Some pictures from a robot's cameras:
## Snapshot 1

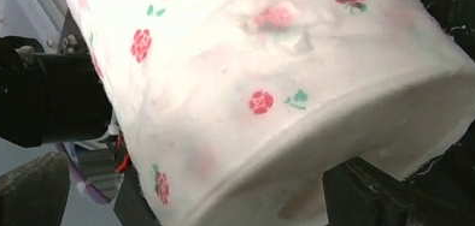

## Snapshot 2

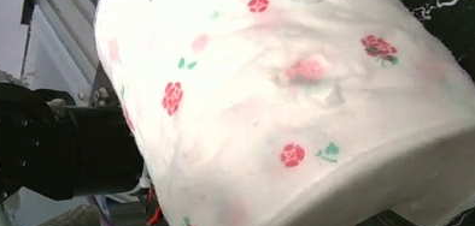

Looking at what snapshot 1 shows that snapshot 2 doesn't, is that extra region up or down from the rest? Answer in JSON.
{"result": "down"}
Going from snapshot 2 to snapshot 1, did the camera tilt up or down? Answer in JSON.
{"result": "down"}
